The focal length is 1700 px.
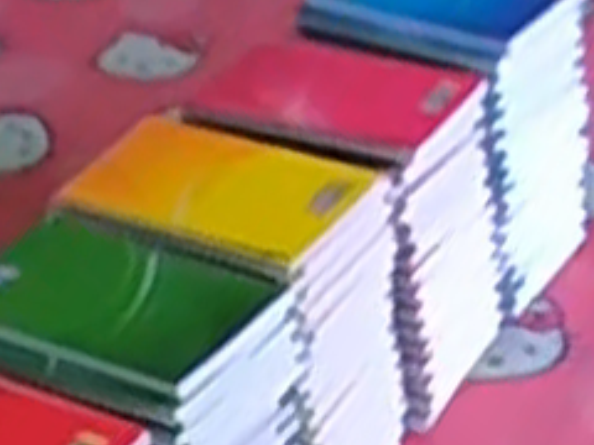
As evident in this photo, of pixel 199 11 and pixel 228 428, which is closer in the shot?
pixel 228 428

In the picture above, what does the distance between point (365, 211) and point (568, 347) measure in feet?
0.68

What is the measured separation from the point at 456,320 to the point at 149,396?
0.28 meters

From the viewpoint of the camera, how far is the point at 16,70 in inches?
51.66

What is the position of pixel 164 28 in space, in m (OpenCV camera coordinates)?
(-0.103, -0.152, 1.350)

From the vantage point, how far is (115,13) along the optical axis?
1362 mm

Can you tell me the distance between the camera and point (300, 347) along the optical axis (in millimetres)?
728

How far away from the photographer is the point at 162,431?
65.1 cm

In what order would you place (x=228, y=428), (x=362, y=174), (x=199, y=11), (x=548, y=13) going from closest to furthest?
(x=228, y=428), (x=362, y=174), (x=548, y=13), (x=199, y=11)

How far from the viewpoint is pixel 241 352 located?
2.282 ft

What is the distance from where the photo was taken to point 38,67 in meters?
1.31

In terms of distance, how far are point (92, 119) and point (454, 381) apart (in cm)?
41.3

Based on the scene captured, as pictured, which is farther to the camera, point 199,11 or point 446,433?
point 199,11

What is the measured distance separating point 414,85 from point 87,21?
577 millimetres

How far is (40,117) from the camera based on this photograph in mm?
1232

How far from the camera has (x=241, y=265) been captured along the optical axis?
0.72m

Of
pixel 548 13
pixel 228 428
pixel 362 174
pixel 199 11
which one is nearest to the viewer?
pixel 228 428

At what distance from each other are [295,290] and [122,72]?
0.58 m

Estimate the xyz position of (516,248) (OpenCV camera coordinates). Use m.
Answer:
(0.123, 0.014, 0.945)

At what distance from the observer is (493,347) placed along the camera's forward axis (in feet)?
3.11

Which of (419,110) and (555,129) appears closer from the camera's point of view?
(419,110)

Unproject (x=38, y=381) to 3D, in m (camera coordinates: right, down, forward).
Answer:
(-0.100, 0.062, 0.665)

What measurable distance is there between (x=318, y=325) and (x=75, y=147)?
1.540ft
